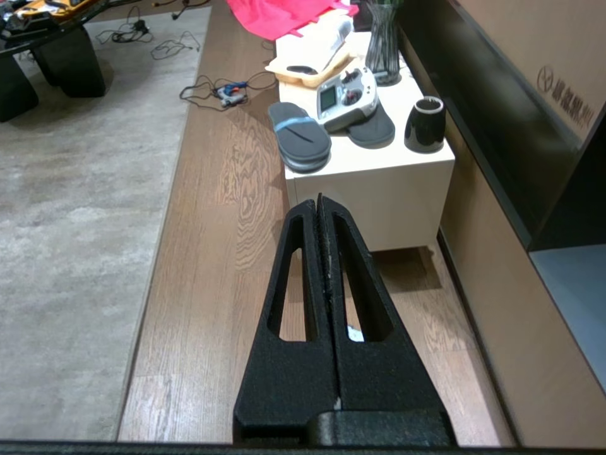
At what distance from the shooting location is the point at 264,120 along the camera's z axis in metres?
1.802

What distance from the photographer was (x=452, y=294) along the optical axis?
3.800 ft

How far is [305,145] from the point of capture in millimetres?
933

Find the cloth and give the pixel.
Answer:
[354, 332]

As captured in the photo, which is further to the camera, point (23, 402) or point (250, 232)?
point (250, 232)

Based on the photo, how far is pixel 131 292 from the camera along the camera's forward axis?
1.219m

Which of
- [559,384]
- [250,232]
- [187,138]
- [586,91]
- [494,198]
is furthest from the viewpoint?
[187,138]

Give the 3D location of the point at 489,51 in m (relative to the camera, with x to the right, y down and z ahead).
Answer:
(0.393, -0.374, 0.876)

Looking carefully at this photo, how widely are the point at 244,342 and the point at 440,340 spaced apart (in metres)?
0.515

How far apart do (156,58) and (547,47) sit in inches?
84.85

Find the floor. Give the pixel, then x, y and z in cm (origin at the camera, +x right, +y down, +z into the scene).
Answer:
(219,253), at (-27.5, 8.0, 130.2)

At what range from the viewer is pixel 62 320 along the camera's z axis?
1165 mm

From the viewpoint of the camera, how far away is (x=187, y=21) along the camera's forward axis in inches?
103.41

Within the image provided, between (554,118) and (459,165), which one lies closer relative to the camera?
(554,118)

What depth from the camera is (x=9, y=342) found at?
1.126 metres

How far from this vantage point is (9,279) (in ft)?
4.210

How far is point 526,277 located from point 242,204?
0.940 m

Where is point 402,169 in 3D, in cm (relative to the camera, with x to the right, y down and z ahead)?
(22.1, -13.5, 93.8)

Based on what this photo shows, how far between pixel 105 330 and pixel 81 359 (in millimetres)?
95
